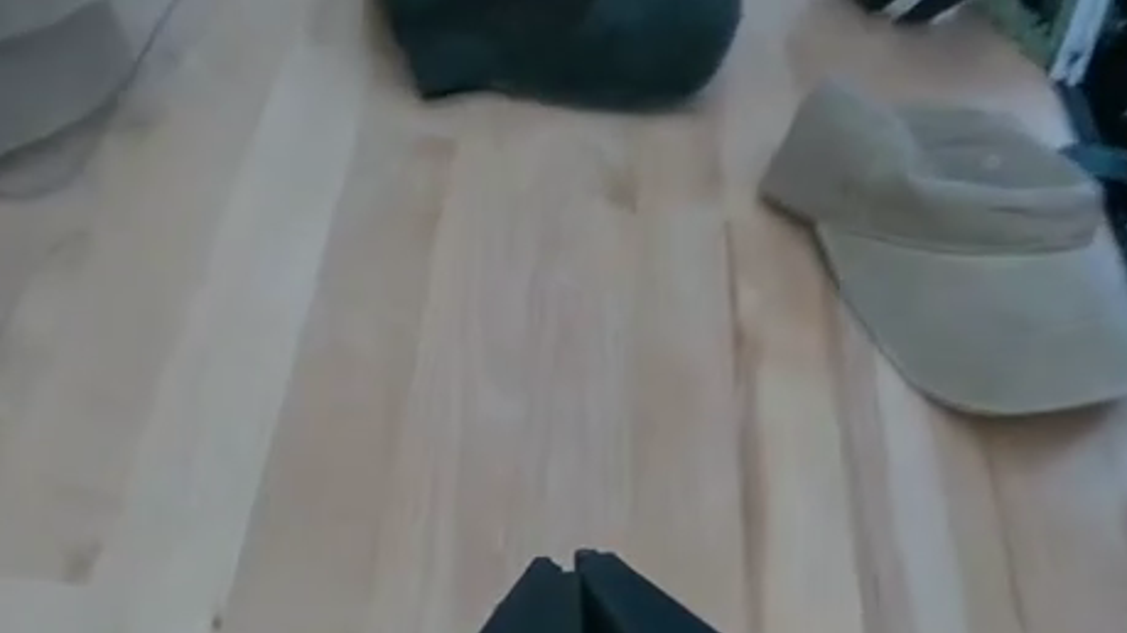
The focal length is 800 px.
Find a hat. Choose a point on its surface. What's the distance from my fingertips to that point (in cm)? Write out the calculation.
Where the fingertips would meet: at (566, 575), depth ≈ 11.0 cm
Hat: at (953, 209), depth ≈ 36.9 cm
Forward = object depth - fingertip depth = 36.9 - 11.0 = 25.9 cm
Right of the fingertips ≈ 20.6 cm
Down from the fingertips ≈ -12.5 cm
Distance = sqrt(forward^2 + right^2 + down^2) = sqrt(25.9^2 + 20.6^2 + (-12.5)^2) = 35.4 cm
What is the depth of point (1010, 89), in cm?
50.2
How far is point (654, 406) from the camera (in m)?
0.336
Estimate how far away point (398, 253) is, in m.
0.354
